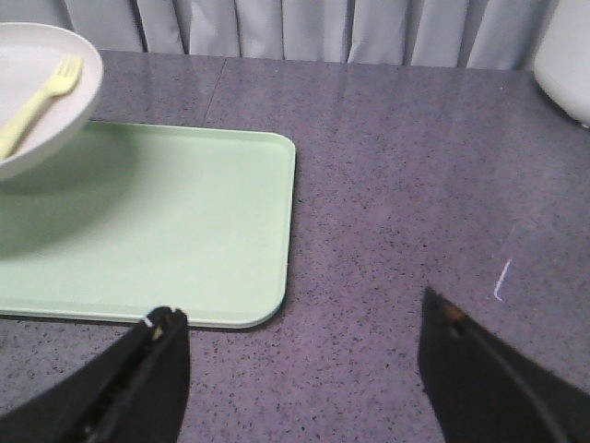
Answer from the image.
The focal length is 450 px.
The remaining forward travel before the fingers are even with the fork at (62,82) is 34 cm.
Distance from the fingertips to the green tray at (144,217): 33 cm.
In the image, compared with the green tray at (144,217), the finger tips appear lower.
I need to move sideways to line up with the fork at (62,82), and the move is 22 cm left.
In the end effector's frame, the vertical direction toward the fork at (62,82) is up.
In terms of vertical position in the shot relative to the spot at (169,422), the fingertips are further up.
